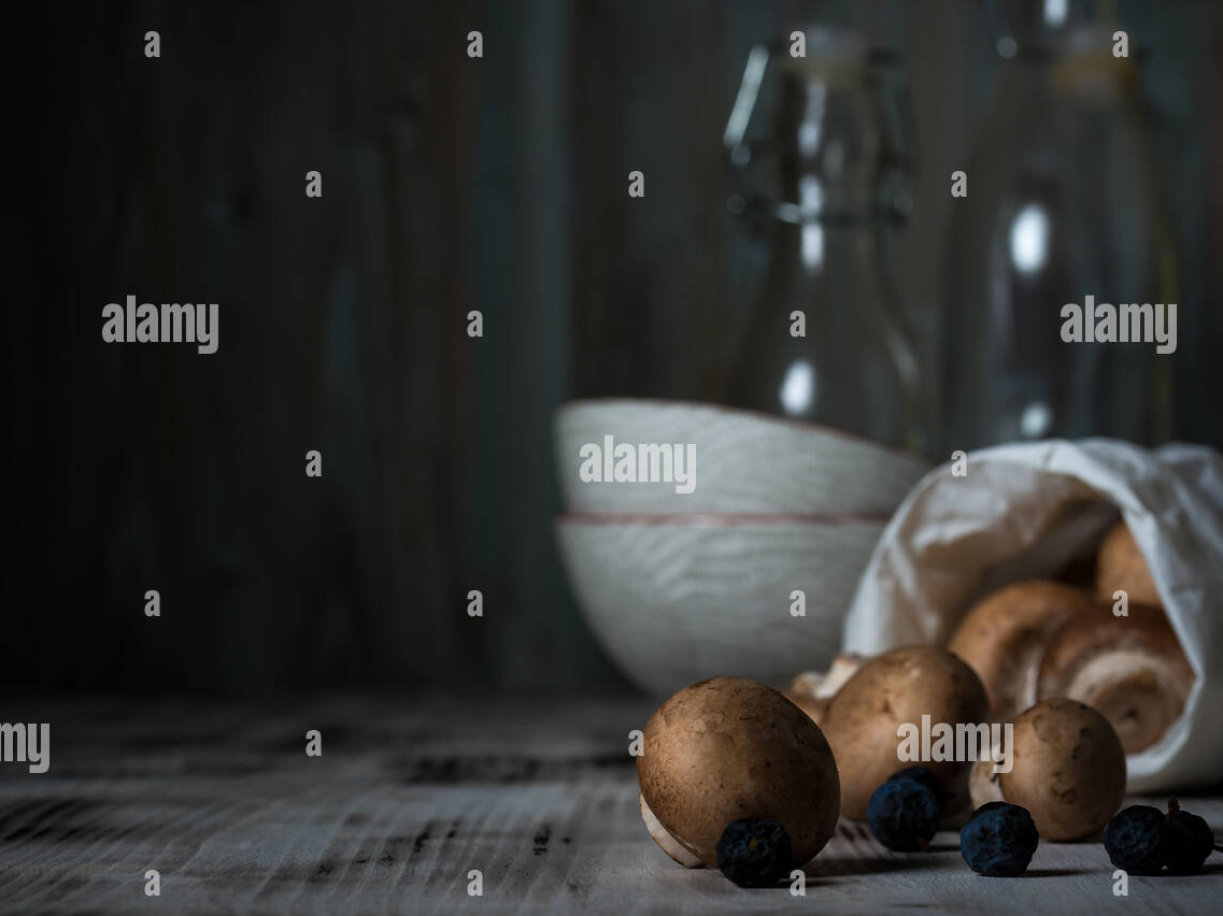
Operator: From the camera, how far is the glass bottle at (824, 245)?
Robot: About 33.1 inches.
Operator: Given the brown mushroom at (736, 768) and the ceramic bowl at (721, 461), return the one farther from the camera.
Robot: The ceramic bowl.
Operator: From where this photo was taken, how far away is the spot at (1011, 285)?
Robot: About 33.2 inches.
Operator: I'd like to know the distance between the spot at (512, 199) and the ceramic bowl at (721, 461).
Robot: About 8.3 inches.
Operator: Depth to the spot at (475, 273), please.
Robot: About 35.7 inches.
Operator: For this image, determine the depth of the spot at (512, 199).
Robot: About 35.7 inches.
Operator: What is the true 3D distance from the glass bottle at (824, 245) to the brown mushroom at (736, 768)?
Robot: About 12.6 inches.
